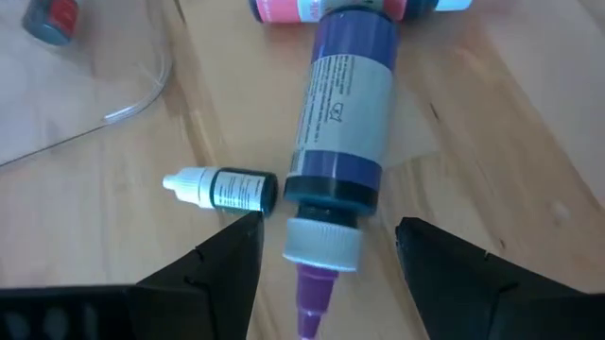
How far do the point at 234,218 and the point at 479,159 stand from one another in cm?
10.7

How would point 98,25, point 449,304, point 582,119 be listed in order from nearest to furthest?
point 449,304
point 582,119
point 98,25

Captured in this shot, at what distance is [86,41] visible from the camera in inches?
6.62

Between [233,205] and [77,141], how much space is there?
0.321 feet

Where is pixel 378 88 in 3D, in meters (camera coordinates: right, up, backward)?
(0.027, 0.031, -0.112)

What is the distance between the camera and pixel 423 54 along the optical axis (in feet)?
0.465

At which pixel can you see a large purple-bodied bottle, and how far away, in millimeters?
(345,155), 104 millimeters

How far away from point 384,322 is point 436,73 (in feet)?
0.358

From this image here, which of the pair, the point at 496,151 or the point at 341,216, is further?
the point at 496,151

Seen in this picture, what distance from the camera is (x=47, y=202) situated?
0.146 metres

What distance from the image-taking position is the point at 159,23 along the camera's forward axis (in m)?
0.165

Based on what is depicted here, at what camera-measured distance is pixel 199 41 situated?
0.521 ft

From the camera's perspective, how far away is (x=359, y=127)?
0.351 feet

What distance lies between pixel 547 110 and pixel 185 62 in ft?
0.556

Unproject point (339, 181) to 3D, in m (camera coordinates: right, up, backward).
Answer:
(0.012, -0.003, -0.103)

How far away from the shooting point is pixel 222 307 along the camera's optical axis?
0.065 m

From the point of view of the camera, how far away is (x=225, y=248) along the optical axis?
74 mm

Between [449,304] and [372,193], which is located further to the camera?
[372,193]
